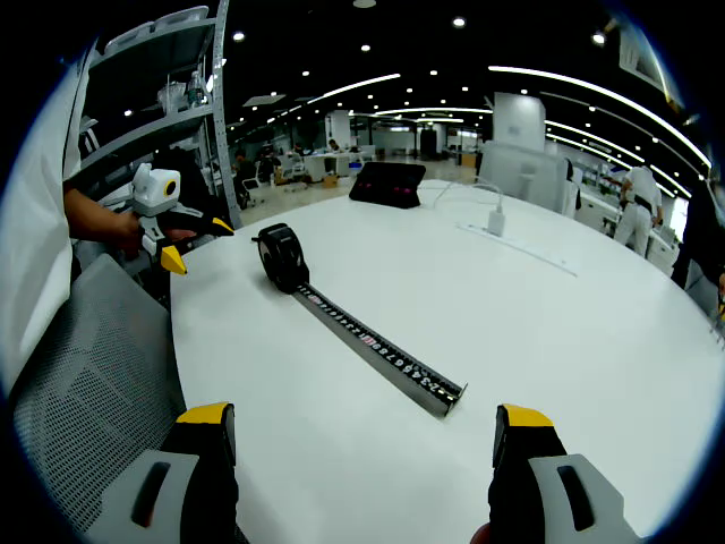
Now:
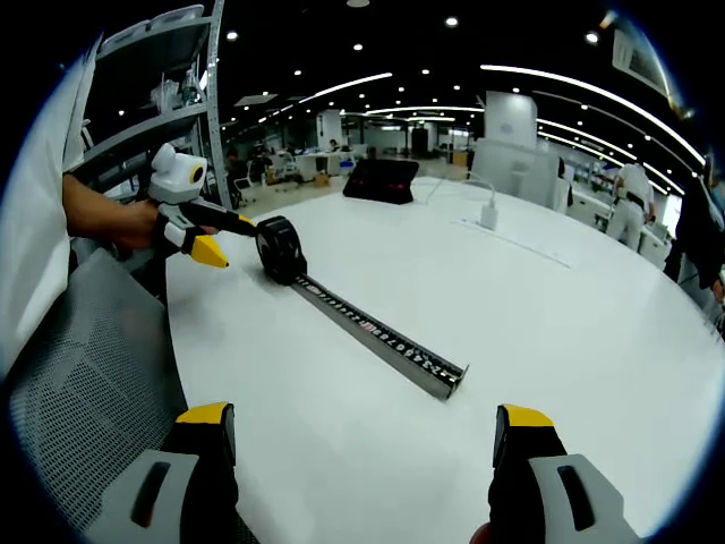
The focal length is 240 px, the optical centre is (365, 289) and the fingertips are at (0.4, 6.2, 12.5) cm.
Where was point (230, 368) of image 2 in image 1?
[230, 377]
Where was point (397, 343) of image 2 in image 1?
[396, 359]
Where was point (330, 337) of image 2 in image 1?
[330, 347]
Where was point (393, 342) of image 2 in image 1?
[392, 357]
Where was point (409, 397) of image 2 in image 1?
[407, 411]
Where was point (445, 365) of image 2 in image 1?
[444, 383]
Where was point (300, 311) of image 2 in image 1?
[302, 320]
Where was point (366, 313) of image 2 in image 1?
[366, 326]
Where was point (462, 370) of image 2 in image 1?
[461, 388]
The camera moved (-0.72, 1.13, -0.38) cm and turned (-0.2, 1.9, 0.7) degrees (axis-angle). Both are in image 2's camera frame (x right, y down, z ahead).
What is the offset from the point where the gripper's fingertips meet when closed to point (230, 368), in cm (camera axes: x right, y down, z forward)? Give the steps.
Same point in image 1: (230, 377)
Lens distortion: too large to triangulate
Estimated depth ~ 19.7 cm
Right of the camera ~ -13.1 cm
Down from the camera ~ 7.7 cm
Offset = (right, down, depth) - fingertips = (-13.1, 7.7, 19.7) - (0.4, 6.2, 12.5) = (-13.5, 1.5, 7.2) cm
Would the fingertips close on that exact spot? no
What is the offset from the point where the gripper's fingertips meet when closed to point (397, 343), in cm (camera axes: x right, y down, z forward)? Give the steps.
Same point in image 1: (396, 359)
Lens distortion: small
With the camera's turn undone = (396, 359) rotated by (0.2, -1.9, -0.7) degrees = (389, 357)
Disparity in y = 357 - 343 = 14 px
Pixels from centre = 357 - 289 = 68 px
Depth = (focal length * move down - pixels from centre * move ahead) / disparity = (240 * 1.13 - 68 * (-0.38)) / 14 = (271.2 - (-25.84)) / 14 = 297.04 / 14 = 21.2 cm
Right of the camera ~ 2.8 cm
Down from the camera ~ 5.0 cm
Offset = (right, down, depth) - fingertips = (2.8, 5.0, 21.2) - (0.4, 6.2, 12.5) = (2.4, -1.2, 8.7) cm
Would the fingertips close on that exact spot? no
